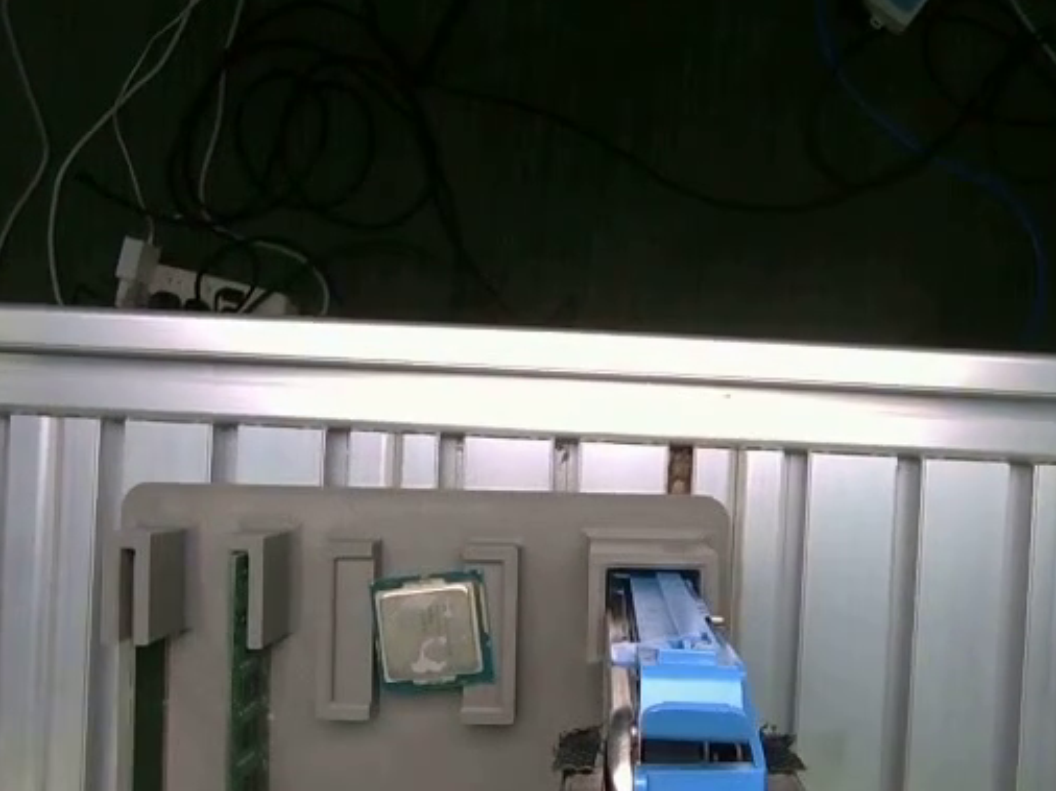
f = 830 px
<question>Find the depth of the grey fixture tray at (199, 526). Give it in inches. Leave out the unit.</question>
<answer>10.8</answer>
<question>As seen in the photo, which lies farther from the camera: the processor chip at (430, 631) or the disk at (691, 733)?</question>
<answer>processor chip</answer>
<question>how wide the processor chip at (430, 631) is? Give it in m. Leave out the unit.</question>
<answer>0.038</answer>
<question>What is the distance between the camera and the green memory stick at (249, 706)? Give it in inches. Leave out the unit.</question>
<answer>10.5</answer>
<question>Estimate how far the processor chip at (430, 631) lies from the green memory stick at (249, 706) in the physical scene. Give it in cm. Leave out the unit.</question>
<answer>6.5</answer>
